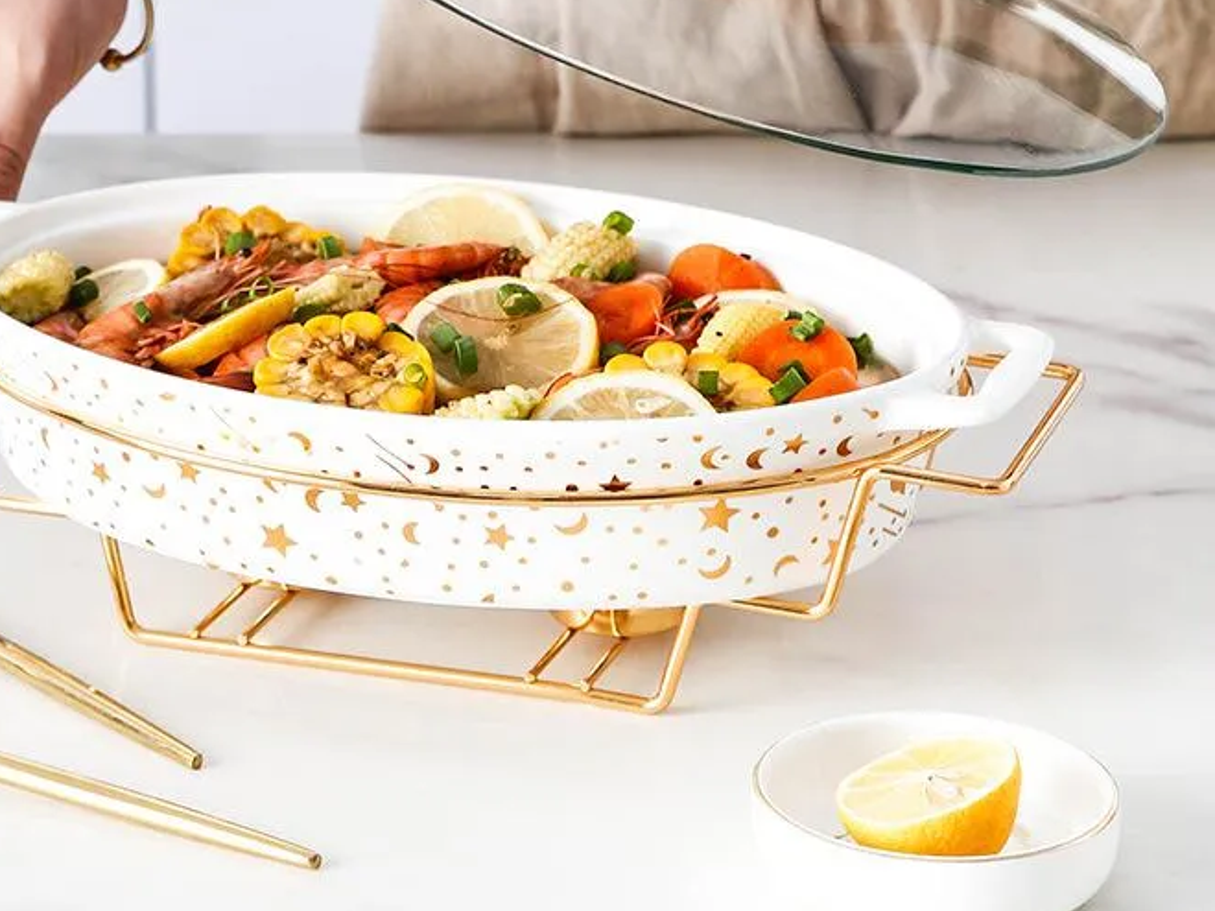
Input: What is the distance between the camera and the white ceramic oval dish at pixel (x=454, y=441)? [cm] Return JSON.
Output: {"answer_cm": 97.0}
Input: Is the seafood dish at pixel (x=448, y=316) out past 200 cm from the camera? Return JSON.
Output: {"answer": false}
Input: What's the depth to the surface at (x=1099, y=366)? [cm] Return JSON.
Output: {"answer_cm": 126.5}
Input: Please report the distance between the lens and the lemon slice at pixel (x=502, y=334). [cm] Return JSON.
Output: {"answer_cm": 108.3}
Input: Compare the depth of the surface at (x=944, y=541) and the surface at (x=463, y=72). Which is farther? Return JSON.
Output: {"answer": "surface at (x=463, y=72)"}
